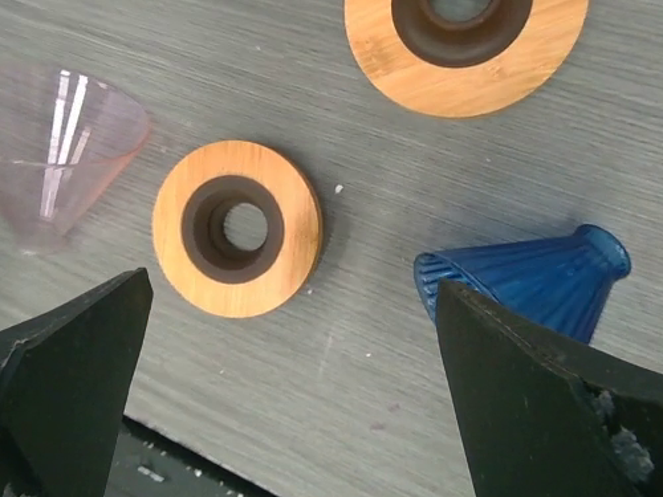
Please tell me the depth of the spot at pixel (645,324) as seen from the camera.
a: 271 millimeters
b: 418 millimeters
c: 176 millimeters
a
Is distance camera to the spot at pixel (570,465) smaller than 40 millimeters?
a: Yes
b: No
b
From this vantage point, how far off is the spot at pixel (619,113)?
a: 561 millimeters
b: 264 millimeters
b
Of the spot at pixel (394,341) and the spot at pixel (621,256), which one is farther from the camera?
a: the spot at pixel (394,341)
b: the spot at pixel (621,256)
a
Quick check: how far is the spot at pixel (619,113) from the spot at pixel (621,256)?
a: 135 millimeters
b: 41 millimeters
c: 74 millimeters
c
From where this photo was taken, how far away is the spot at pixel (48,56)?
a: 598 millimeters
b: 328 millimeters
b
